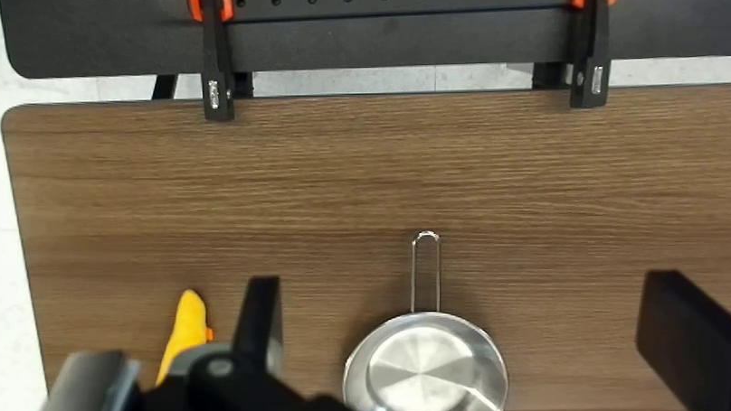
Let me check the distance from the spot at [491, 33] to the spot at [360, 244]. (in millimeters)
190

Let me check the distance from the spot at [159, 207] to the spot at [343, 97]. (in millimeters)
172

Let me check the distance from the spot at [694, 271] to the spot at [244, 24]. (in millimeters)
404

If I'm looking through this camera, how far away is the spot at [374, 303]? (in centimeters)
55.2

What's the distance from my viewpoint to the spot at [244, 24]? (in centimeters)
48.7

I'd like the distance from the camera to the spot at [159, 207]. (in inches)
20.9

